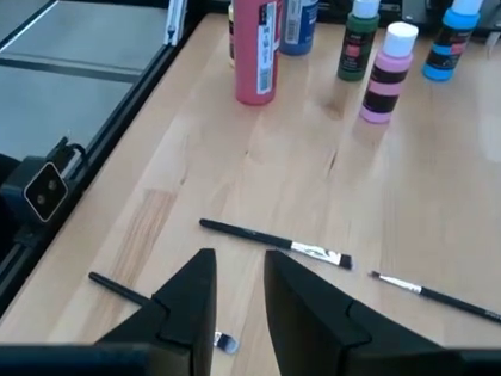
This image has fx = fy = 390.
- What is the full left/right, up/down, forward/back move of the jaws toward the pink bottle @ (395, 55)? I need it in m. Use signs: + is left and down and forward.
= (-0.168, -0.055, 0.297)
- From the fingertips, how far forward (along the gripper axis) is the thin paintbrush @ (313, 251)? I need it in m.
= 0.196
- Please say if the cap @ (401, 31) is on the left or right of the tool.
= right
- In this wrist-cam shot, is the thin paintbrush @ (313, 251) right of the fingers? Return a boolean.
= True
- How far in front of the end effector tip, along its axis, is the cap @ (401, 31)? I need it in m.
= 0.294
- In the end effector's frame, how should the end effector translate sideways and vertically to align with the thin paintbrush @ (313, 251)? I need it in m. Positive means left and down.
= (-0.079, 0.100)
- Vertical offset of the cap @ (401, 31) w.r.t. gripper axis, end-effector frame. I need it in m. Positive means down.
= -0.076
